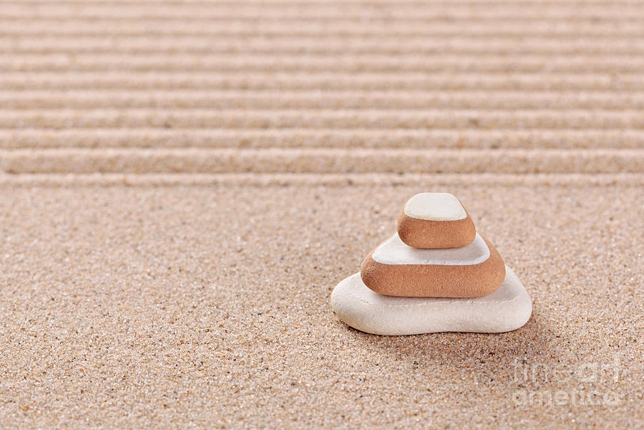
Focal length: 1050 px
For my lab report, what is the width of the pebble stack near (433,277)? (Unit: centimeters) My estimate is 5.9 centimeters.
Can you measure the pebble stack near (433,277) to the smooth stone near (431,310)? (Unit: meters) I get 0.011 meters.
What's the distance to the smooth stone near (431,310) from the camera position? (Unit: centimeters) The smooth stone near (431,310) sits about 34.1 centimeters away.
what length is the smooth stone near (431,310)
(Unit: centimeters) It's 6.4 centimeters long.
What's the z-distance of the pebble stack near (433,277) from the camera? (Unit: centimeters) Its depth is about 33.9 centimeters.
